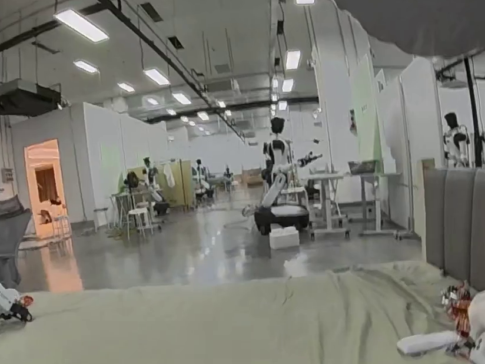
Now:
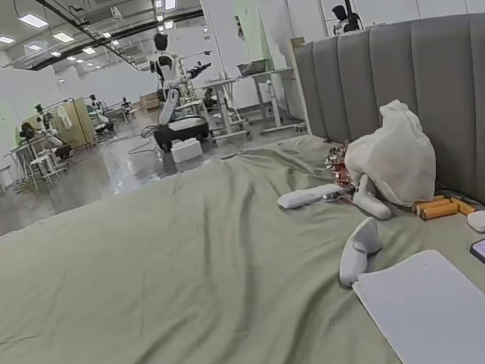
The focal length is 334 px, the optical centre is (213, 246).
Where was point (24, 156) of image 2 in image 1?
[123, 203]
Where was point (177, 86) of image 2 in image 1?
[285, 171]
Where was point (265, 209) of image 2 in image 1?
[382, 349]
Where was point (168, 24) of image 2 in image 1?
[282, 105]
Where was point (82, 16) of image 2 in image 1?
[202, 82]
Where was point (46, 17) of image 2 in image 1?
[168, 76]
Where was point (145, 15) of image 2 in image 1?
[261, 92]
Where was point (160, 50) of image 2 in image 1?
[275, 133]
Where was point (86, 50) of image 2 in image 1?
[201, 115]
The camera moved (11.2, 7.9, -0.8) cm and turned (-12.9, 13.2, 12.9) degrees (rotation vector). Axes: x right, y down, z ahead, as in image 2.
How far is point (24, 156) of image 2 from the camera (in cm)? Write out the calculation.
Match in image 1: (123, 203)
Lens distortion: too large to triangulate
Depth by eye: about 593.3 cm
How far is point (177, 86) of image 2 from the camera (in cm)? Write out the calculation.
Match in image 1: (285, 171)
Lens distortion: too large to triangulate
Depth by eye: about 393.4 cm
